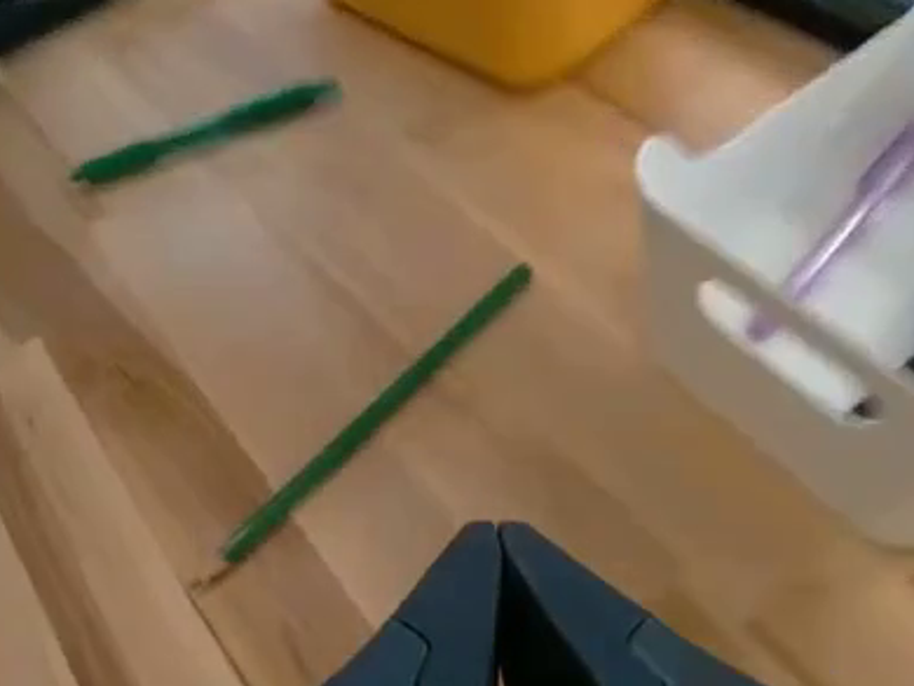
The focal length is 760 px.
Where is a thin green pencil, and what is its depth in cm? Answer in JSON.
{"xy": [326, 464], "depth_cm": 27.1}
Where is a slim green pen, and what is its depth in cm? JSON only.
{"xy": [294, 101], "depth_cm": 37.6}
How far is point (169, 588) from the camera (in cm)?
25.7
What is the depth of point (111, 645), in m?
0.250
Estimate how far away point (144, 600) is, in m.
0.256
